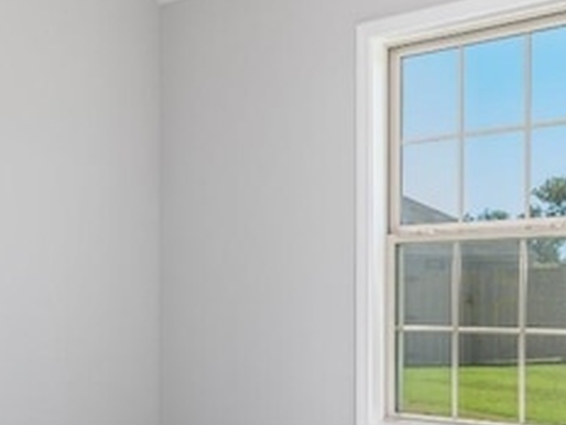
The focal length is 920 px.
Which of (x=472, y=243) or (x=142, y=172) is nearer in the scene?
(x=472, y=243)

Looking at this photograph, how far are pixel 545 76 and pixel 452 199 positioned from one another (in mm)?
541

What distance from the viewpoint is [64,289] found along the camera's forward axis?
12.8ft

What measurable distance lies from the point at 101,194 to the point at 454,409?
5.90 feet

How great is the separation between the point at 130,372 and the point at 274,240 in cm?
93

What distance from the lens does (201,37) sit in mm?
4268

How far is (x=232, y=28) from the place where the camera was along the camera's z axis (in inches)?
163

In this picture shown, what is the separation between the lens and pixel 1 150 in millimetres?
3710

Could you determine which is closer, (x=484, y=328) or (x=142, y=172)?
(x=484, y=328)

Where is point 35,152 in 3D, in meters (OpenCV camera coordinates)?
(-1.03, -0.24, 3.84)

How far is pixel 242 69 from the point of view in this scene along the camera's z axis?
410 centimetres

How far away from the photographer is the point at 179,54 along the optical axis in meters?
4.35

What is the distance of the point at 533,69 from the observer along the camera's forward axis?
11.1ft

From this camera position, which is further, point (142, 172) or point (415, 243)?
point (142, 172)

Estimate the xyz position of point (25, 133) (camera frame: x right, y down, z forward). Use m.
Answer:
(-1.06, -0.32, 3.81)

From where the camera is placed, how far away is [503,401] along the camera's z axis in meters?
3.33

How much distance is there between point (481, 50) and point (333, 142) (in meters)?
0.67

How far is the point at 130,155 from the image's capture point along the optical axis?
4257mm

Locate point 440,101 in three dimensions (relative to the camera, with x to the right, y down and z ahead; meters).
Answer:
(0.60, -0.42, 3.62)

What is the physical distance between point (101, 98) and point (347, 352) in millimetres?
1584

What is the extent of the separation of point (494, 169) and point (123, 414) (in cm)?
195
